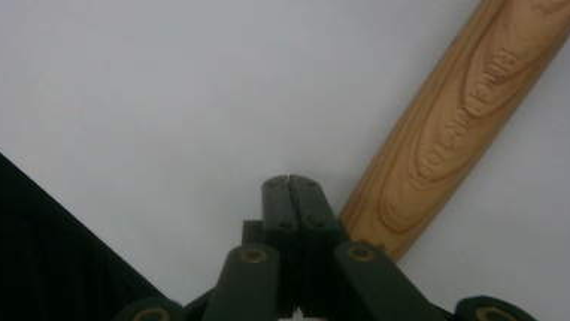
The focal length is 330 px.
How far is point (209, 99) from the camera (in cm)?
14.1
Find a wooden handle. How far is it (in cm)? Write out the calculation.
Pixel: (505, 48)
Opposite edges: (421, 90), (492, 139)
Apparent size = sqrt((492 - 421)^2 + (139 - 90)^2) = 86 px
True size: about 2.9 cm
Distance from the camera = focal length * true size / apparent size = 330 * 2.9 / 86 = 11.1 cm
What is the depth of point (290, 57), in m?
0.13
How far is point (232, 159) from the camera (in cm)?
14.2
